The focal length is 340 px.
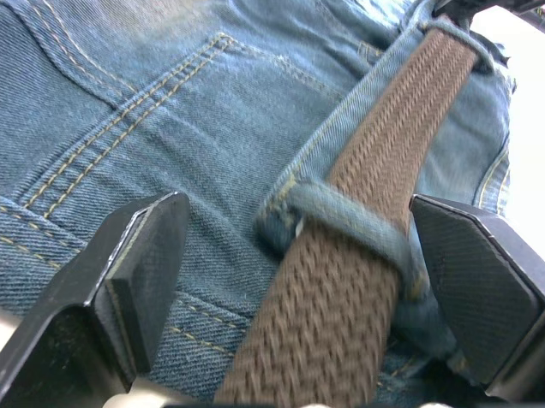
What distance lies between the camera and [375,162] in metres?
0.12

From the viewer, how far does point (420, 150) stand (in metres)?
0.13

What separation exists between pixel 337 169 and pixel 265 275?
0.138 ft

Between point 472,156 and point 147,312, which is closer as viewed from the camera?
point 147,312

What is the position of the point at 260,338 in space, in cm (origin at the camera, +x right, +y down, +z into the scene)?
(-0.3, 3.1, 7.9)

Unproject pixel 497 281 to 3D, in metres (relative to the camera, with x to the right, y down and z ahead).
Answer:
(0.043, 0.015, 0.064)

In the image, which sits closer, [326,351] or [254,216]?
[326,351]

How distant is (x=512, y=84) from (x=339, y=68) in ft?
0.43

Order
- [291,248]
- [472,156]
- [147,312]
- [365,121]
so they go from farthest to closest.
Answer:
[472,156] → [365,121] → [291,248] → [147,312]

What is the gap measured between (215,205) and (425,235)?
2.44 inches

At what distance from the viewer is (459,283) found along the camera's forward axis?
0.07 metres

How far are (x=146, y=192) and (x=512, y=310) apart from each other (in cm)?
9.3

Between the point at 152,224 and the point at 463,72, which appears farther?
the point at 463,72

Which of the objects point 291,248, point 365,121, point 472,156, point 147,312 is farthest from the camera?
point 472,156

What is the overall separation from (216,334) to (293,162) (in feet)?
0.20

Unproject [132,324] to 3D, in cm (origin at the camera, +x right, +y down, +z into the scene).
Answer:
(-2.6, 2.3, 6.2)

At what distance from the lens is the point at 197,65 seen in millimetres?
141

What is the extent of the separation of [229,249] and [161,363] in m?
0.04

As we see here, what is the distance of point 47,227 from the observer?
0.273 feet

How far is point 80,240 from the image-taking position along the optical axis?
0.08 metres

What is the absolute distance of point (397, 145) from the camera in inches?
5.21

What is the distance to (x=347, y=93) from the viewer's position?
0.17 metres

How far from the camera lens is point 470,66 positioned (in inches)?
7.44
